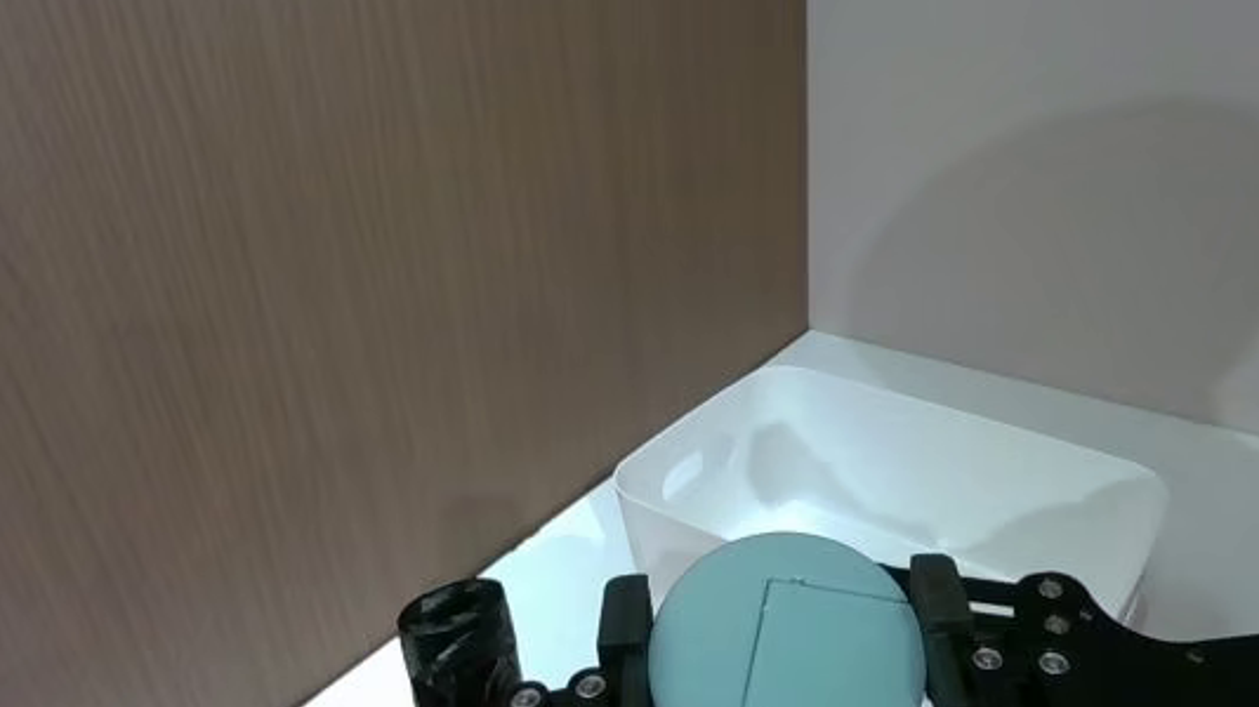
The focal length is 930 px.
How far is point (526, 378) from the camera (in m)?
0.671
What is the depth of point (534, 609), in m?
0.626
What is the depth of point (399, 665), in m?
0.585
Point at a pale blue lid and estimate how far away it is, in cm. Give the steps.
Pixel: (783, 639)
Opposite edges: (650, 677), (921, 654)
Size in the image = sqrt((921 - 650)**2 + (677 - 654)**2) = 272 px
True size ~ 4.8 cm
Distance = focal length * true size / size in the image = 930 * 4.8 / 272 = 16.4 cm
